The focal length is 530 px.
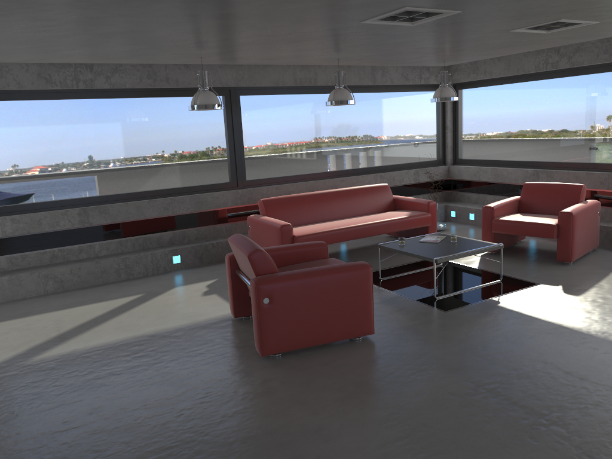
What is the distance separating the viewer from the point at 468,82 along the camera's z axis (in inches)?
371

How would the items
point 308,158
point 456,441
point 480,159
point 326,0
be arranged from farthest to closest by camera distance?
point 480,159 > point 308,158 > point 326,0 > point 456,441

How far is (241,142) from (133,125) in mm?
1572

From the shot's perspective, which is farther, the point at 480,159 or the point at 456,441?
the point at 480,159

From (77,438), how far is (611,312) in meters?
4.54

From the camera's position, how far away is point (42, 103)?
6.60 metres

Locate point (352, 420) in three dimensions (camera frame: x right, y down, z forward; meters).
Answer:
(0.29, 1.20, 3.34)

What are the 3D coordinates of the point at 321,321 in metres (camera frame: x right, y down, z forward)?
(0.13, 0.76, 4.37)

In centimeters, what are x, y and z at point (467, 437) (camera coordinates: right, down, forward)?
(94, 121, 310)

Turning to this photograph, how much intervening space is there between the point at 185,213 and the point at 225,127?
1414 mm

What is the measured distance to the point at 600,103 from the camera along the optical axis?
7.52 meters

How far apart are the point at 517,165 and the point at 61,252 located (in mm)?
7079

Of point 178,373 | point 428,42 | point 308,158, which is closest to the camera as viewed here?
point 178,373

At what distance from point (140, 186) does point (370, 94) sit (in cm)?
416

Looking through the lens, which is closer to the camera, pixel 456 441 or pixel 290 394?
pixel 456 441

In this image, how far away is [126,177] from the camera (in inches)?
285

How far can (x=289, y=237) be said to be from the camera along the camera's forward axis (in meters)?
6.59

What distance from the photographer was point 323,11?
3816mm

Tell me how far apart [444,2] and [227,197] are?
15.6 ft

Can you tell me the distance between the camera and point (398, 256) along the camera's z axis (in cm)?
736

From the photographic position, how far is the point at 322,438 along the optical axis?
124 inches

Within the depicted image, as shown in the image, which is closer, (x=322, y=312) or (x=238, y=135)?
(x=322, y=312)

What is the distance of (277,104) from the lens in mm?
8210
